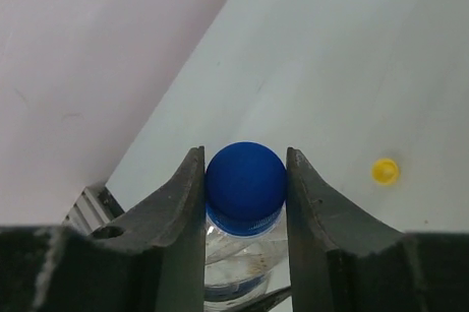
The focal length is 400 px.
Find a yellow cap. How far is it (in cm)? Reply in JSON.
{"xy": [385, 170], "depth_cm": 45.5}
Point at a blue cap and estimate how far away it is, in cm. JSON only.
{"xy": [244, 175], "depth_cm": 13.2}
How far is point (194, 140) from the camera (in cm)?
70.6
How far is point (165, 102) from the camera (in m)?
0.826
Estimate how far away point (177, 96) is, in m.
0.806
